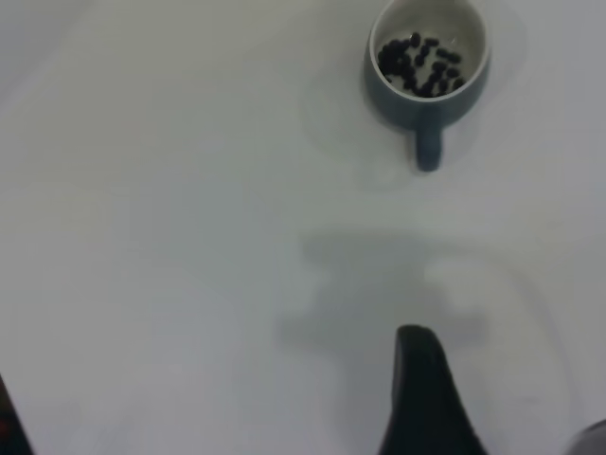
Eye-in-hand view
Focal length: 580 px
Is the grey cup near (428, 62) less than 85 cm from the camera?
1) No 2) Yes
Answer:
2) Yes
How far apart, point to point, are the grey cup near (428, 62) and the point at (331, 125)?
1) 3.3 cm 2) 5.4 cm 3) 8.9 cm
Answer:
3) 8.9 cm
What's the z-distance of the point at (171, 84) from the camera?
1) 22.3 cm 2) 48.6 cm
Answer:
2) 48.6 cm
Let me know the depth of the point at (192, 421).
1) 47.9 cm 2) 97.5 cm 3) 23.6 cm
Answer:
1) 47.9 cm
